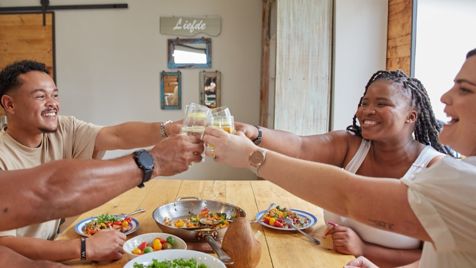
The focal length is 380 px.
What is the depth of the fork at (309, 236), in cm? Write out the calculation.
Edges: (283, 218), (318, 245)
True size: about 18.8 cm
Size in pixels = sqrt((318 - 283)^2 + (245 - 218)^2) = 44 px
Depth = focal length * true size / size in pixels = 380 * 18.8 / 44 = 162.4 cm
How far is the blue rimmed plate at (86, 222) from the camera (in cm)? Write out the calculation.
Edges: (74, 226), (139, 225)
True size: about 27.9 cm
Size in pixels = sqrt((139 - 74)^2 + (226 - 225)^2) = 65 px
Depth = focal length * true size / size in pixels = 380 * 27.9 / 65 = 163.1 cm
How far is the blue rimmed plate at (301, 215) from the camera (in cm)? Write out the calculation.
Edges: (258, 221), (317, 219)
True size: about 27.2 cm
Size in pixels = sqrt((317 - 258)^2 + (221 - 219)^2) = 59 px
Depth = focal length * true size / size in pixels = 380 * 27.2 / 59 = 175.2 cm
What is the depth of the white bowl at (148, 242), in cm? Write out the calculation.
Edges: (123, 249), (184, 241)
True size: about 22.3 cm
Size in pixels = sqrt((184 - 123)^2 + (249 - 241)^2) = 62 px
Depth = focal length * true size / size in pixels = 380 * 22.3 / 62 = 136.7 cm
